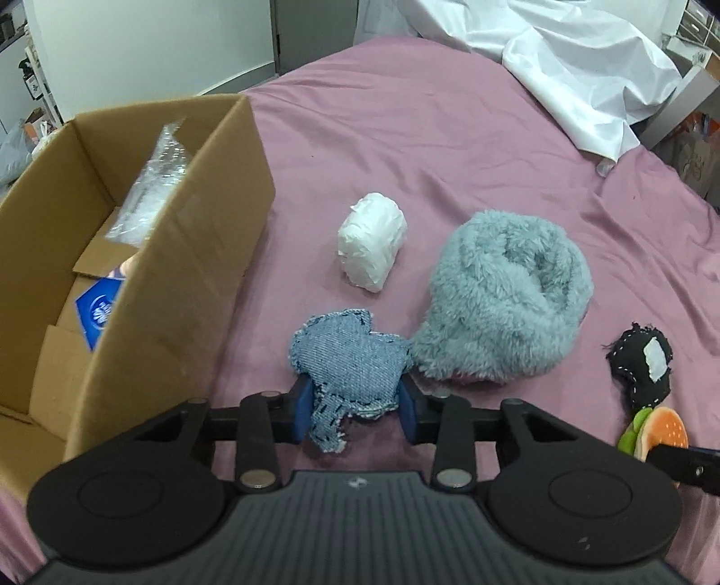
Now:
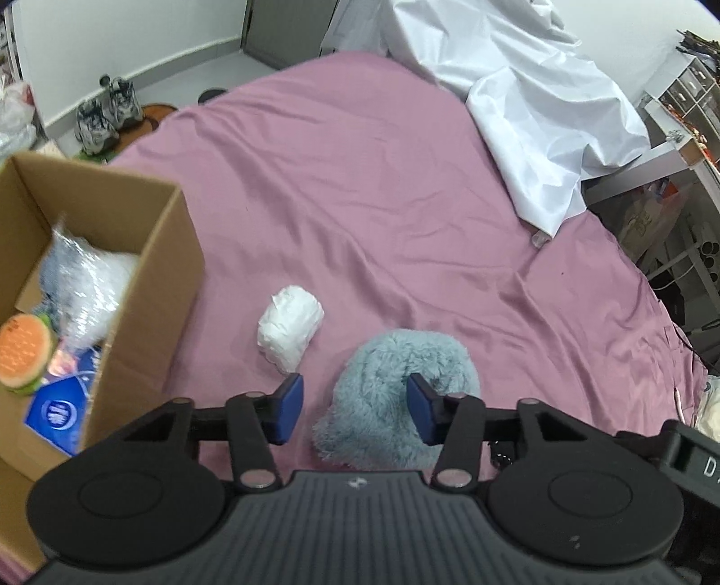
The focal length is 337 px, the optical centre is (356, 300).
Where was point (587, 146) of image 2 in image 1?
[625, 89]
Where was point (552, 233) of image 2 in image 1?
[615, 159]
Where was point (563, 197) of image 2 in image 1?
[616, 128]
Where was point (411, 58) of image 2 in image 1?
[440, 32]
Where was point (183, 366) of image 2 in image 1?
[255, 299]
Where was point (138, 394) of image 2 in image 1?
[198, 298]
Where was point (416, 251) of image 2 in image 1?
[489, 177]
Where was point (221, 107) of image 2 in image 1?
[272, 87]
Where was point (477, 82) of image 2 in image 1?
[507, 44]
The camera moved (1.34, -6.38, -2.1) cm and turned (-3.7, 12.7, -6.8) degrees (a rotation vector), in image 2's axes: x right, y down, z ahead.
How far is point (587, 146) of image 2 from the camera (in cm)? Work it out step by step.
Same point in image 1: (625, 89)
Lens distortion: too large to triangulate
Depth ~ 43.1 cm
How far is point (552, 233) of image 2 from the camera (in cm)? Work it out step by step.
Same point in image 1: (615, 159)
Lens distortion: too large to triangulate
Depth ~ 31.7 cm
